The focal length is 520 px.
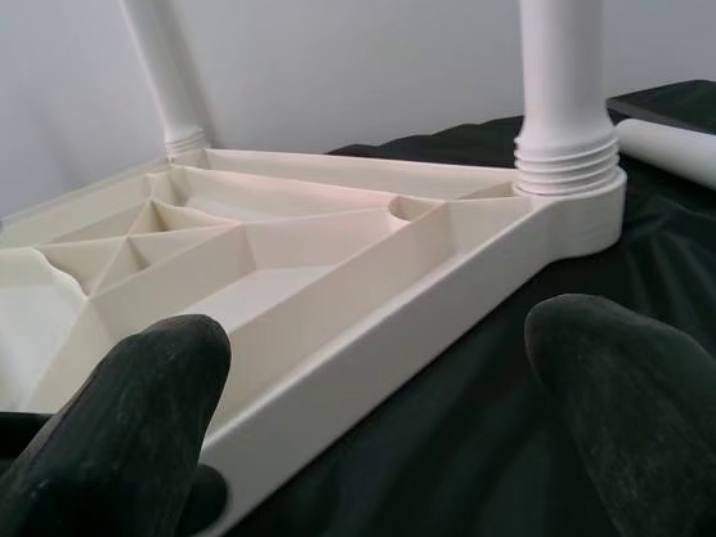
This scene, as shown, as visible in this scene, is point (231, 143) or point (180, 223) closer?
point (180, 223)

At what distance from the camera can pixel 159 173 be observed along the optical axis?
0.593 meters

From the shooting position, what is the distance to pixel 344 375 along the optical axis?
0.209 meters

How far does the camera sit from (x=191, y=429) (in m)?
0.081

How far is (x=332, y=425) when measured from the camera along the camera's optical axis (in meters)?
0.211

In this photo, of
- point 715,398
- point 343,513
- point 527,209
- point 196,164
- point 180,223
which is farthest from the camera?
point 196,164

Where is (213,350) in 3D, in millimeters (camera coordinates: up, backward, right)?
(-15, -92, -26)

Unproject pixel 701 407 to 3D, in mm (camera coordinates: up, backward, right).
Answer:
(-16, -63, 40)

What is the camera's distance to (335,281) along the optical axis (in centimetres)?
24.6

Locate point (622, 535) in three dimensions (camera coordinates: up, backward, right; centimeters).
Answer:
(-3.9, -7.7, 3.9)

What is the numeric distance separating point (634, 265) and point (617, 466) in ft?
0.799

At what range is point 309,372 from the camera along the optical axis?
19.6cm

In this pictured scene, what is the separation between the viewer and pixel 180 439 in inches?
2.97

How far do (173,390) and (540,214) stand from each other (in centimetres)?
24.0

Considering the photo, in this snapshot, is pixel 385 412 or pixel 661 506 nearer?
pixel 661 506

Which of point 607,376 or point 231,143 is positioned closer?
point 607,376

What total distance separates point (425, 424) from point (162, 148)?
0.576 meters

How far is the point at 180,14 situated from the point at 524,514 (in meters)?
0.655

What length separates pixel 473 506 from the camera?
185 mm

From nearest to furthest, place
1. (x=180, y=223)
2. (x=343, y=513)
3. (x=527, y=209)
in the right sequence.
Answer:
(x=343, y=513) → (x=527, y=209) → (x=180, y=223)

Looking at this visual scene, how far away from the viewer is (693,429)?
0.062 metres

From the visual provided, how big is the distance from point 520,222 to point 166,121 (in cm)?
50.1
